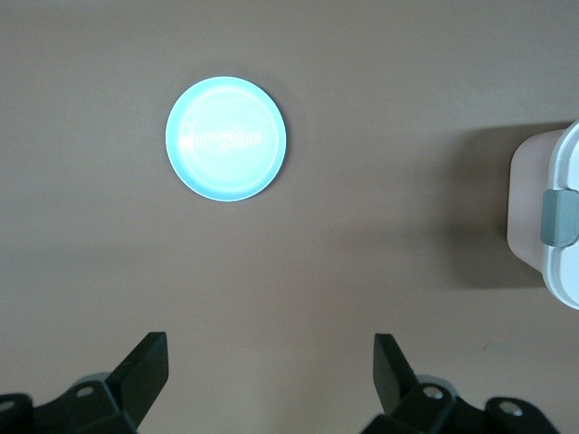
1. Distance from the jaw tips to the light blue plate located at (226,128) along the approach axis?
38.9 centimetres
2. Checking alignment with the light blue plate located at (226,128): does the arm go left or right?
left
